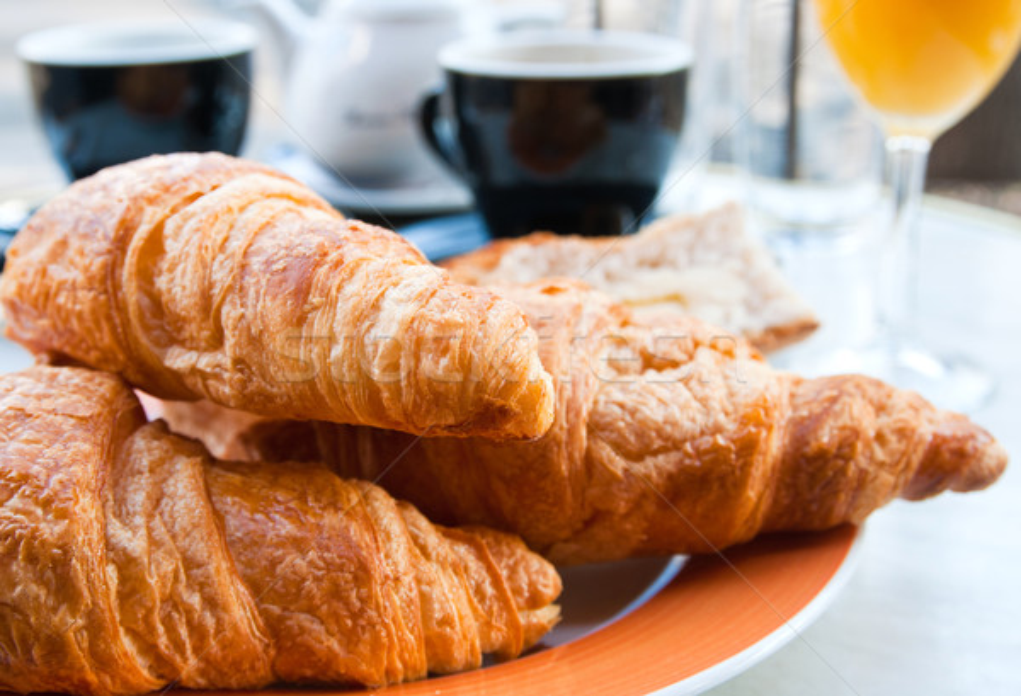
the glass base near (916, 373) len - 6.1 cm
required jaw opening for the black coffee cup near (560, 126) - 9.5 cm
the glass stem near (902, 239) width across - 1.1 cm
